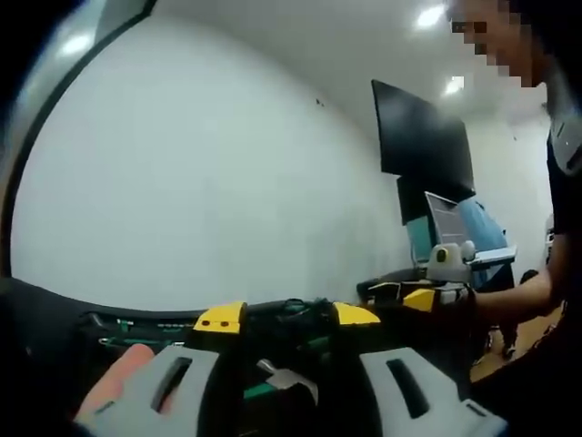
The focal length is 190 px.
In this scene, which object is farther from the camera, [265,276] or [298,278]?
[298,278]

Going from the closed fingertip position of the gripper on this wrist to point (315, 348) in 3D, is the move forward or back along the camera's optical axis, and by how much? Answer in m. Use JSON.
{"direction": "forward", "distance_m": 0.090}

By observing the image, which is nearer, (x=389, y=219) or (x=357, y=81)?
(x=357, y=81)

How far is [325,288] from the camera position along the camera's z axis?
1014mm

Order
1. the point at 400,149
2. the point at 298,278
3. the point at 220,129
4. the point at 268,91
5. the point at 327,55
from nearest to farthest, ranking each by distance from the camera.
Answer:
the point at 400,149, the point at 220,129, the point at 298,278, the point at 268,91, the point at 327,55

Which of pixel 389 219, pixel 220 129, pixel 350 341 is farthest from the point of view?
pixel 389 219

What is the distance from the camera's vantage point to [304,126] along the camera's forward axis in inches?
48.01

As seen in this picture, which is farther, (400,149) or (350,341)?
(400,149)

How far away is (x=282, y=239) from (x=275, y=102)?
860 mm

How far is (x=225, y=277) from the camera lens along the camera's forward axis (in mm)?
642

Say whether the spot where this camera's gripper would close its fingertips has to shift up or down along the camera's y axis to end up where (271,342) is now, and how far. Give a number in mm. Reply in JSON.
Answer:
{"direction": "down", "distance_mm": 134}

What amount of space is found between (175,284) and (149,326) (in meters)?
0.317

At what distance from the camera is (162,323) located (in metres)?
0.250

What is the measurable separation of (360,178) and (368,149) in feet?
2.169

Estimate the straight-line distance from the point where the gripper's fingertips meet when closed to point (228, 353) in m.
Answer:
0.069

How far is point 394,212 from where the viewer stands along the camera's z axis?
219.2 cm

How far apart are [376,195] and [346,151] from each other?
604 mm

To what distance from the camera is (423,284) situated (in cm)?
24.3

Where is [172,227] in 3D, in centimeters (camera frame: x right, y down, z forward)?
(-40.3, 3.2, 54.0)

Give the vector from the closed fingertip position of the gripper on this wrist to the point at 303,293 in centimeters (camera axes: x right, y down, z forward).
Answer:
(4.3, 32.1, 76.5)

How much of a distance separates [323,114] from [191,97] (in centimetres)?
113.6

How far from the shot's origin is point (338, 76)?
142.8 centimetres

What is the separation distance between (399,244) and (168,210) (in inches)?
93.88

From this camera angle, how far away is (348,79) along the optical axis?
4.732 ft

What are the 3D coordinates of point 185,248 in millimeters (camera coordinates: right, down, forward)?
(-364, 104, 558)

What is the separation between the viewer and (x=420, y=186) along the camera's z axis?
566mm

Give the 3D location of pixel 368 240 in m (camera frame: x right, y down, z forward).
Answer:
(0.609, 0.192, 1.499)
